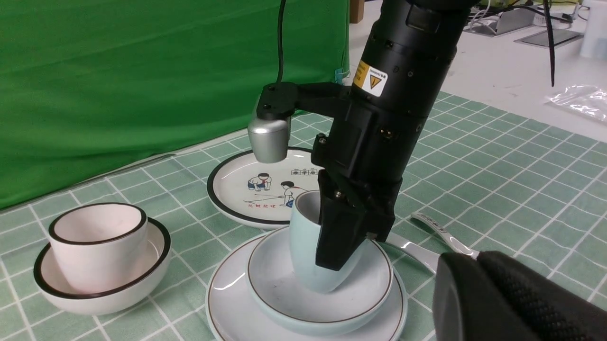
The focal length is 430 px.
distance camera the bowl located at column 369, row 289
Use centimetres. Roughly 38.6 cm.
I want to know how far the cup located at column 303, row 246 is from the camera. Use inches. It's 14.3 in away.
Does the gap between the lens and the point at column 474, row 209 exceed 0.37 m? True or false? true
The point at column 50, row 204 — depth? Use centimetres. I'd say 53.3 cm.
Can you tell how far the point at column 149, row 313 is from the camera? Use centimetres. About 39.3 cm from the camera.
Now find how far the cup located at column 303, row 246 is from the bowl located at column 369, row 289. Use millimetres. Straight line: 76 mm.
